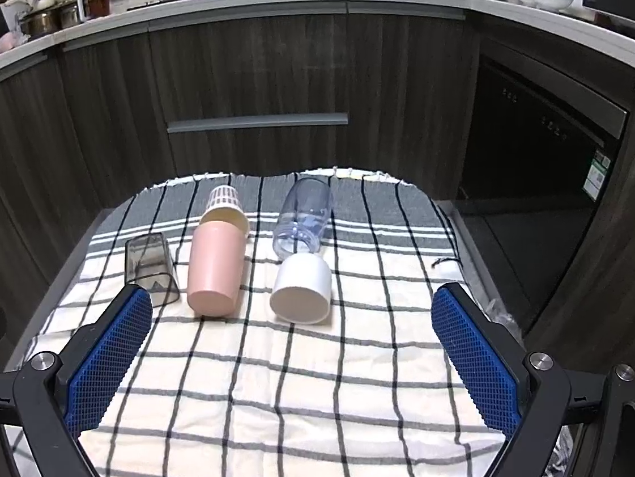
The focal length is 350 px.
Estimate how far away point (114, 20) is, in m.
0.878
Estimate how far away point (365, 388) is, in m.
0.310
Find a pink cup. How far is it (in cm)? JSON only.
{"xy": [215, 268], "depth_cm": 39.7}
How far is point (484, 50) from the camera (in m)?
0.844
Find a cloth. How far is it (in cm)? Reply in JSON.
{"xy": [286, 422], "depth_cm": 28.3}
